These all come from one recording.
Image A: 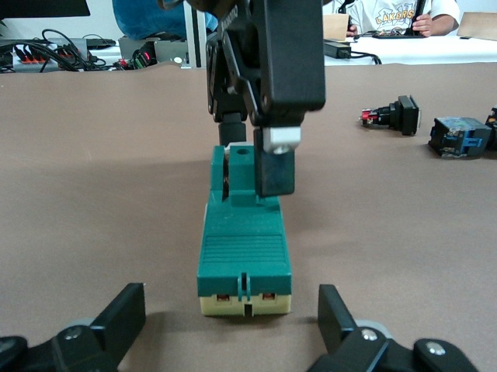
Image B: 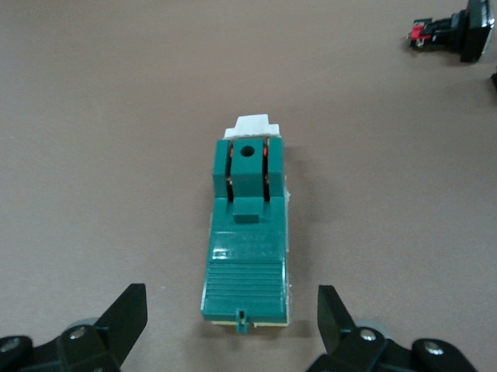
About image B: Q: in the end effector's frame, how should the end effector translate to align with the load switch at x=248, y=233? Right 0.9 cm, then up 3.7 cm
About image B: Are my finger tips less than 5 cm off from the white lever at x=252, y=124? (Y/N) N
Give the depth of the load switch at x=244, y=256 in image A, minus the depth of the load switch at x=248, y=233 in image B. -2.5 cm
